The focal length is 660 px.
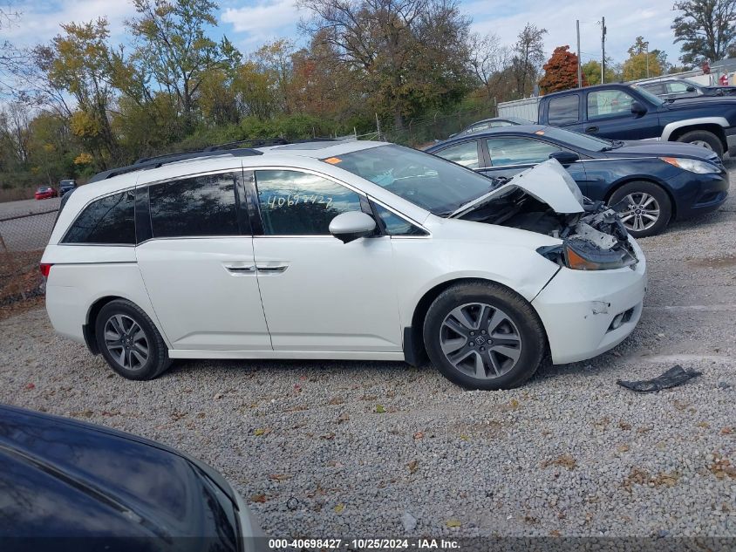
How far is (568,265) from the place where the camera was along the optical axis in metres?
4.10

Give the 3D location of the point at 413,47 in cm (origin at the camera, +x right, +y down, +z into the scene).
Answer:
(270, -1348, 3887)

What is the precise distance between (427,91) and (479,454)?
1479 inches

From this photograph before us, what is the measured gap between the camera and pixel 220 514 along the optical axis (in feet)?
7.31

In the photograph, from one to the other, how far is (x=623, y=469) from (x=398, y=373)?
1.98 m

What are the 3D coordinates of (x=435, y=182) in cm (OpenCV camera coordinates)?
(52, -72, 508)

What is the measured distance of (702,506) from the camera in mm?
2864

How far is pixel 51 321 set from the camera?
19.1 feet

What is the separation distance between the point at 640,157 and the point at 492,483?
564 centimetres

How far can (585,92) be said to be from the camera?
37.5 feet

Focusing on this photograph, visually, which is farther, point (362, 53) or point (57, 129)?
point (57, 129)

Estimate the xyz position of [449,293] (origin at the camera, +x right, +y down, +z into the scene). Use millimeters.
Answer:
(523, 112, 4226)

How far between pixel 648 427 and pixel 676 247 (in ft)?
14.3

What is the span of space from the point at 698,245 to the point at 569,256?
154 inches

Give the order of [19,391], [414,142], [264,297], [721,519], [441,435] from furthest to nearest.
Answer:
[414,142]
[19,391]
[264,297]
[441,435]
[721,519]

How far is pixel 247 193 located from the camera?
15.8 ft

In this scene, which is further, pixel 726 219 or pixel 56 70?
pixel 56 70

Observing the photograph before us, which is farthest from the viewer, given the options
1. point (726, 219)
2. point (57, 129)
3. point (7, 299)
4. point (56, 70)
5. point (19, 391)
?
point (57, 129)

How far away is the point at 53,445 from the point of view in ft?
7.63

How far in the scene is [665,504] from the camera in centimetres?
291

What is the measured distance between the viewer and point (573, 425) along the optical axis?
146 inches

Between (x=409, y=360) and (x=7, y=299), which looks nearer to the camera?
(x=409, y=360)

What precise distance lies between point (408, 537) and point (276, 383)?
2291 millimetres
